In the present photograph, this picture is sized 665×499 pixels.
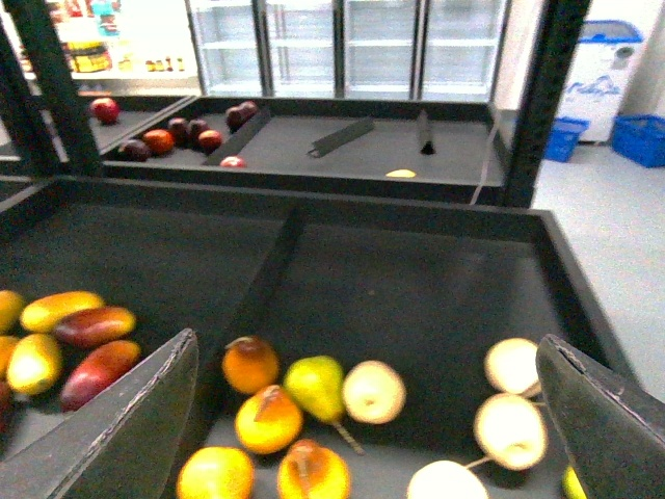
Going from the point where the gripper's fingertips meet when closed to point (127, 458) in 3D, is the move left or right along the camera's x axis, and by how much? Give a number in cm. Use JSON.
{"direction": "left", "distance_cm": 4.4}

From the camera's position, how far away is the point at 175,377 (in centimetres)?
8.5

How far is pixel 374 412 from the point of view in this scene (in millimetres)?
505

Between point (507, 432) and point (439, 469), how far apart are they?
0.095 m

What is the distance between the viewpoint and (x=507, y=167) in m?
0.871

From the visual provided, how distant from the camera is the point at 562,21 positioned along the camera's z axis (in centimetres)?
67.6

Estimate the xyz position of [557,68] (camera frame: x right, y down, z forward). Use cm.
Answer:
(39.4, -32.7, 72.0)

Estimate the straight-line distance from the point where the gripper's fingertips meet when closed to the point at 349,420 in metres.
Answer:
0.475

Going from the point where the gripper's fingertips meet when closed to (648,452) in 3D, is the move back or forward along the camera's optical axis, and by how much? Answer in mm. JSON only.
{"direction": "back", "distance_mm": 32}

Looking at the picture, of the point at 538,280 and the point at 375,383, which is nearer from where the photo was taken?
the point at 375,383

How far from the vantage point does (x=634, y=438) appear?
72 millimetres

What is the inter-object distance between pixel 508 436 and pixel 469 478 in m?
0.076

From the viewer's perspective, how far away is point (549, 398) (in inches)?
3.75

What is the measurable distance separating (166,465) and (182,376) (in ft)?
0.059

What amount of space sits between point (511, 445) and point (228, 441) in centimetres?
33.5

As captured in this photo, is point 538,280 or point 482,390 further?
point 538,280

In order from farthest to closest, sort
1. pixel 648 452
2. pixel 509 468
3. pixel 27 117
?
1. pixel 27 117
2. pixel 509 468
3. pixel 648 452

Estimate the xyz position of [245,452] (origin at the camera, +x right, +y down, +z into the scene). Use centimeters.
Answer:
(-10.5, 23.9, 49.6)

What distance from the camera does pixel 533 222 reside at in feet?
2.845

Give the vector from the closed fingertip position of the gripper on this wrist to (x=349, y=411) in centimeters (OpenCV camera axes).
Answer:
(1.4, 17.7, 42.7)

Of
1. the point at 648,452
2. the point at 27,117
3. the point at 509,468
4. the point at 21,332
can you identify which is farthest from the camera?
the point at 27,117

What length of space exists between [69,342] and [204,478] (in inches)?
14.48

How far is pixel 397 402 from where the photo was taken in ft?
1.686

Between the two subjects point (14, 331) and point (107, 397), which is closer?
point (107, 397)

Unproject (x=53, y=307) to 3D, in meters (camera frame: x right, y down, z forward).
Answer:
(-0.457, 0.086, 0.671)

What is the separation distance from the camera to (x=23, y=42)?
871 millimetres

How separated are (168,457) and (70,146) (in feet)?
3.731
